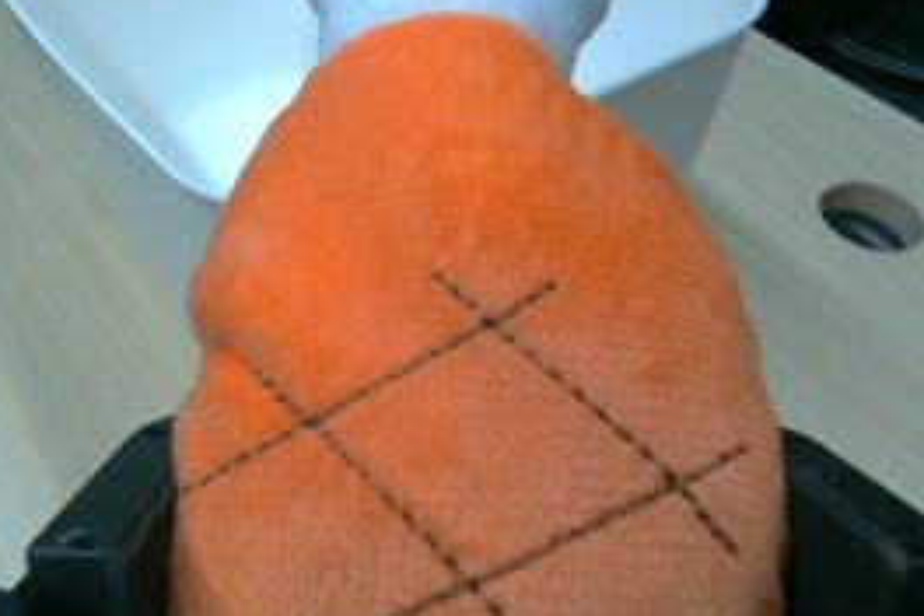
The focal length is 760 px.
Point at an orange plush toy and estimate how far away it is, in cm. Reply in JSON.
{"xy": [477, 547], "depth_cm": 6.7}
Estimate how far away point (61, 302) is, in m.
0.348
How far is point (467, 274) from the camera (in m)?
0.074
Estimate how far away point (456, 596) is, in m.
0.066
